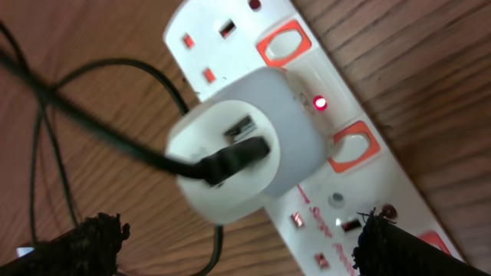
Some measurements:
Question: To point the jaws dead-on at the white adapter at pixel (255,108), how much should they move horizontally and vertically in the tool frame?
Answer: Right by 0.4 cm, then up by 4.4 cm.

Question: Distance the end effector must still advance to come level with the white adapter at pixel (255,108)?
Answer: 1.0 cm.

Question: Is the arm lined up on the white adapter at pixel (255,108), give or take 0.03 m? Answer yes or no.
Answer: No.

